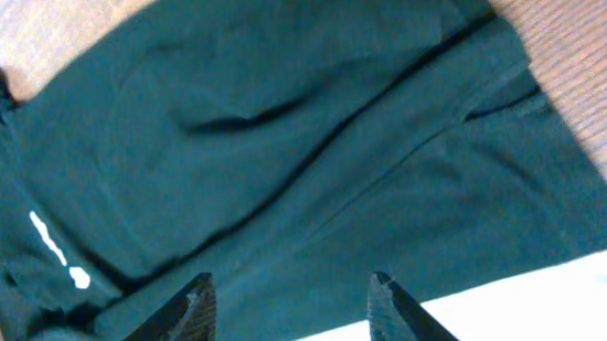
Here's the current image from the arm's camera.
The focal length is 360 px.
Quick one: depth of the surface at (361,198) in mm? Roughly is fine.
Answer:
247 millimeters.
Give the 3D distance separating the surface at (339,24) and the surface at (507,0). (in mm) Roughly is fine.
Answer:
95 millimeters.
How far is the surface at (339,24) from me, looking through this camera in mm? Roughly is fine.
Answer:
226 millimeters.
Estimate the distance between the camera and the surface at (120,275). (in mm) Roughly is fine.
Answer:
340 millimeters.
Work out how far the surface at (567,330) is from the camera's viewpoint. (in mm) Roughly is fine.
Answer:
238 millimeters.
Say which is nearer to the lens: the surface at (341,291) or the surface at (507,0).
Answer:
The surface at (507,0).
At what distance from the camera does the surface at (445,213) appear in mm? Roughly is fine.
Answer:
239 millimeters.
